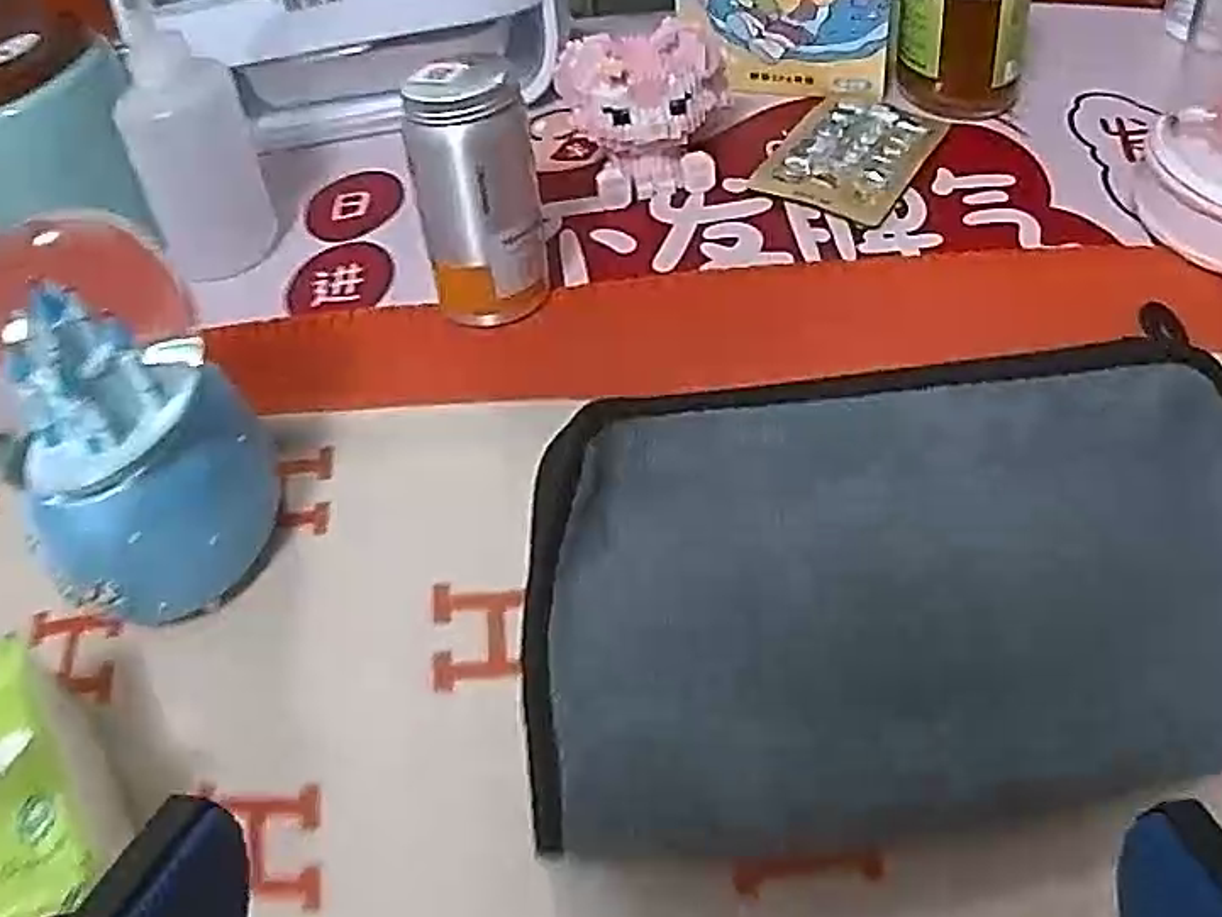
<question>Would you mind estimating how wide the can is (millimetres)?</question>
<answer>~51 mm</answer>
<question>From this vantage point, how far off is the can (millimetres)?</question>
<answer>~381 mm</answer>
<question>Give me the direct distance from the can seen at x=466, y=117 to the blue snow globe seen at x=80, y=394. [millimetres]</question>
<answer>~180 mm</answer>
